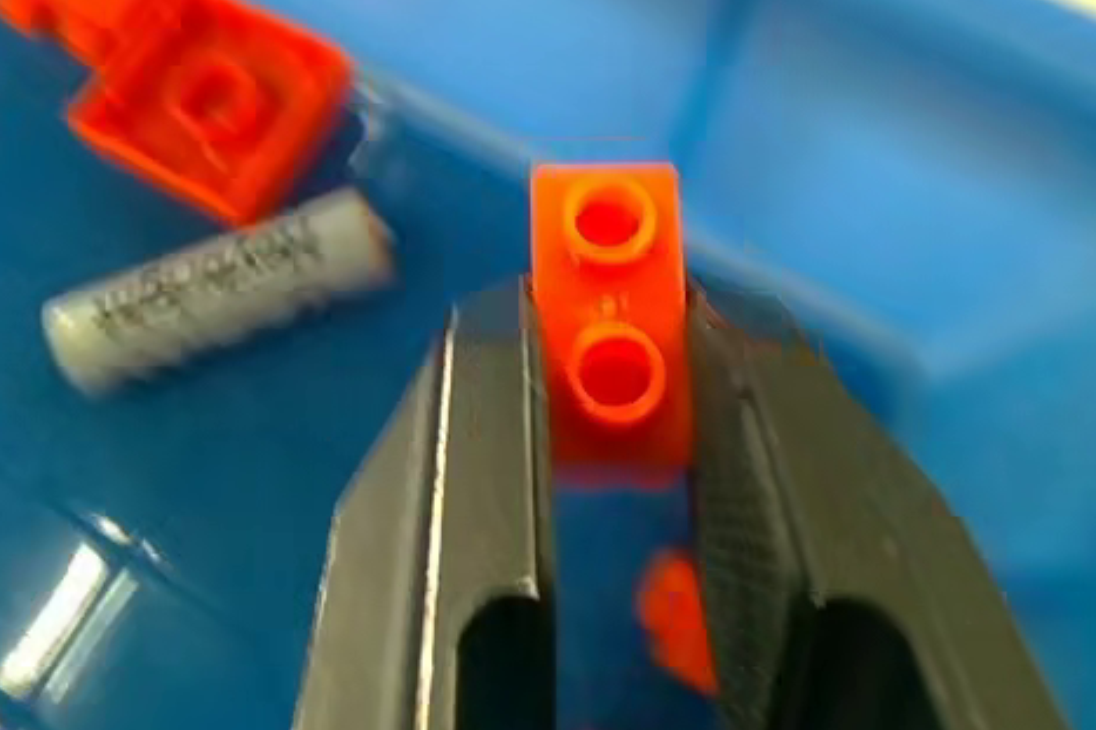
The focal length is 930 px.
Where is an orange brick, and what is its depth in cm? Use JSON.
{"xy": [611, 311], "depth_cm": 9.0}
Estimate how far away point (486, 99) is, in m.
0.148
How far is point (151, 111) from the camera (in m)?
0.149
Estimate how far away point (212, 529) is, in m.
0.131
